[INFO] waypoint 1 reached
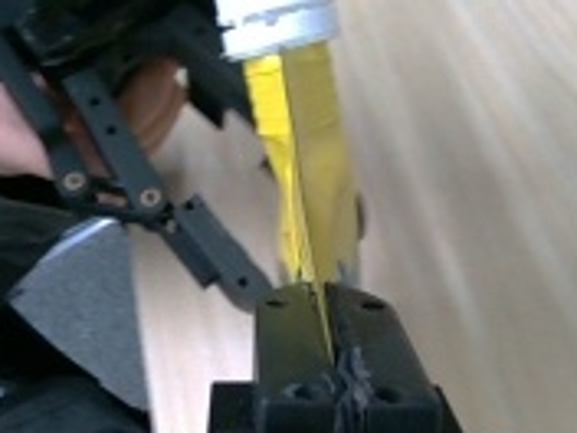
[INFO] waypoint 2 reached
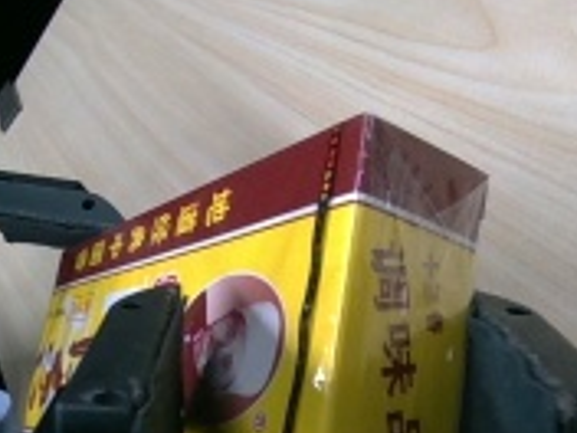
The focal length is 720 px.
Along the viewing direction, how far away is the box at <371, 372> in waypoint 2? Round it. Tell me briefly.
Roughly 8 centimetres from the viewpoint.
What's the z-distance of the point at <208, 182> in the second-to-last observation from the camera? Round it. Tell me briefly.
Depth: 37 centimetres.
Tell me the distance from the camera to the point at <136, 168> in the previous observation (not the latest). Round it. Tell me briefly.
Approximately 21 centimetres.
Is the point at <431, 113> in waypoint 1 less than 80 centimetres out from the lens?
Yes.
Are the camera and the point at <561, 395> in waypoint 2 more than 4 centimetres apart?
Yes.
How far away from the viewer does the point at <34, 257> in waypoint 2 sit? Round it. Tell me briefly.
Approximately 37 centimetres.
